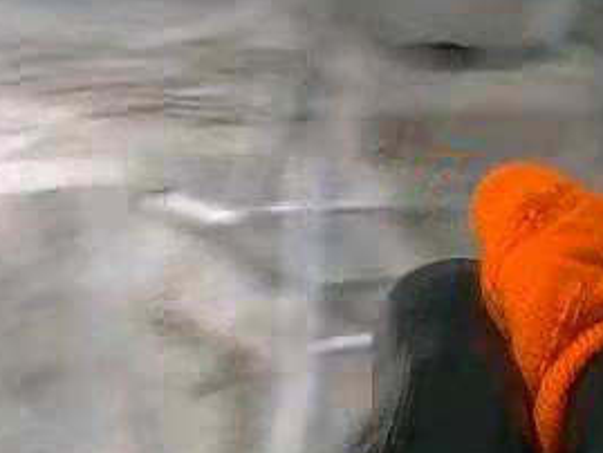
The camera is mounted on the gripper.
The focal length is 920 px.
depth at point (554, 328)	0.069 m.
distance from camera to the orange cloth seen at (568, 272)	0.072 m.
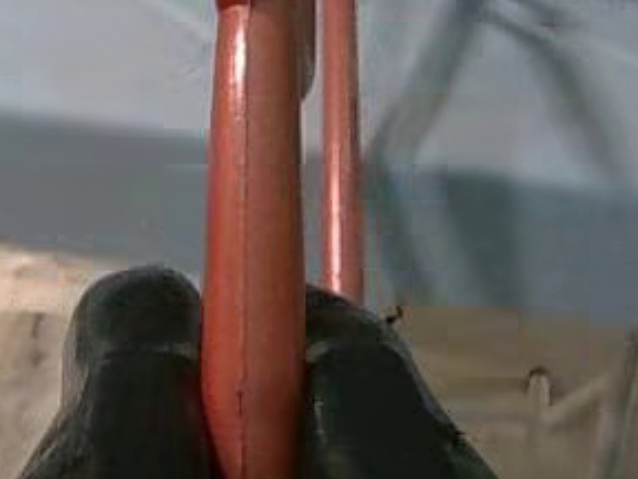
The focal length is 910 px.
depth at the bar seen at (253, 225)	0.074 m.
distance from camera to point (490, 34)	0.281 m.
